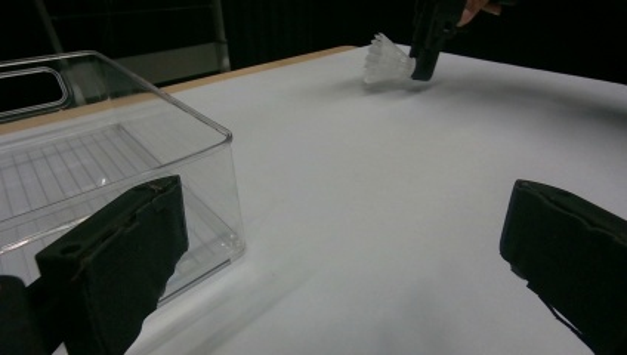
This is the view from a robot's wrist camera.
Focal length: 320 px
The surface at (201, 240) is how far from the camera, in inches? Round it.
7 inches.

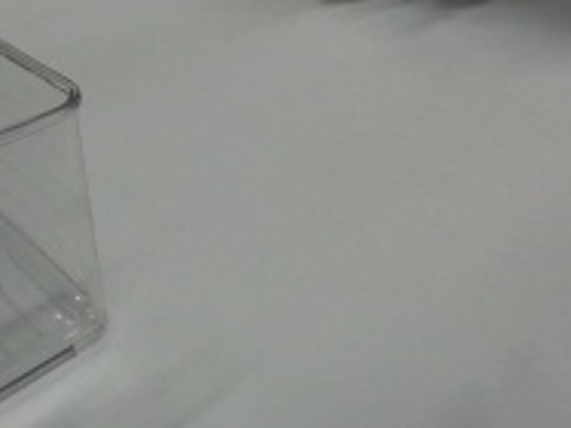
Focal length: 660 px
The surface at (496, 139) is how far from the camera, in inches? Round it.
12 inches.

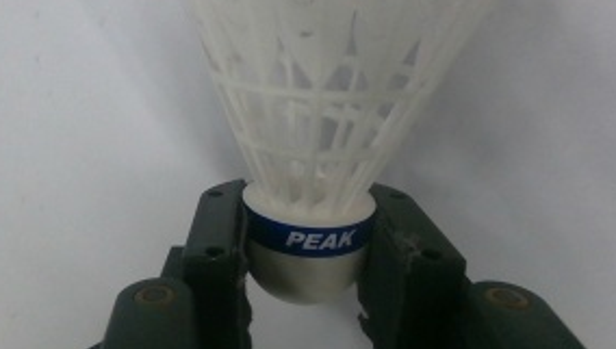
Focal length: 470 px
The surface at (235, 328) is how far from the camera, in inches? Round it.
3 inches.

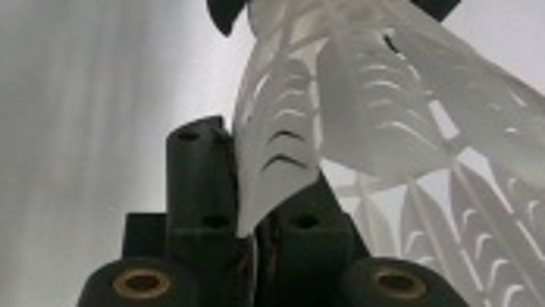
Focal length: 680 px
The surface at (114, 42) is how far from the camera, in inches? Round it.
7 inches.

